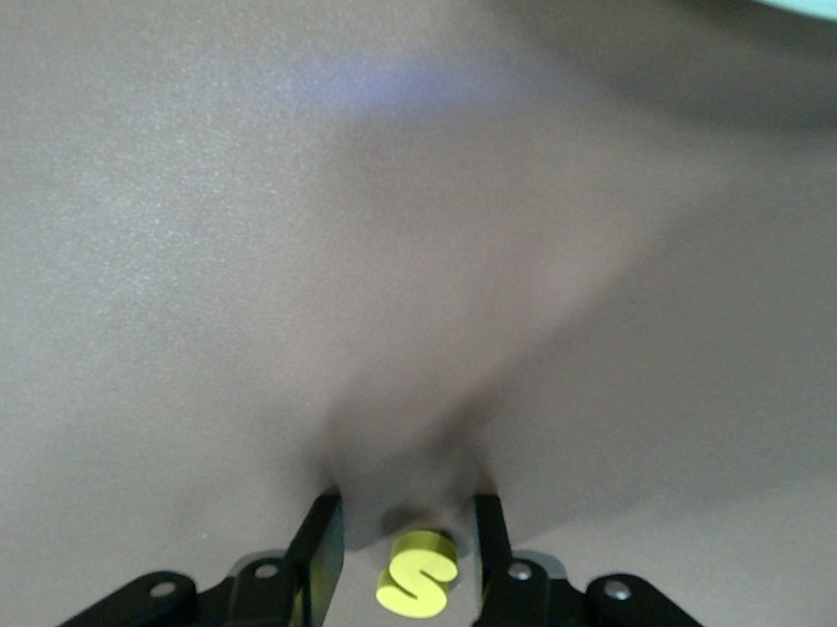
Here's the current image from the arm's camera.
> What's the left-right, up-down, front-back correction to get the jaws on the yellow letter? Answer in cm. Round it. Answer in a sentence.
The yellow letter is 0 centimetres to the right, 1 centimetre down and 1 centimetre back.
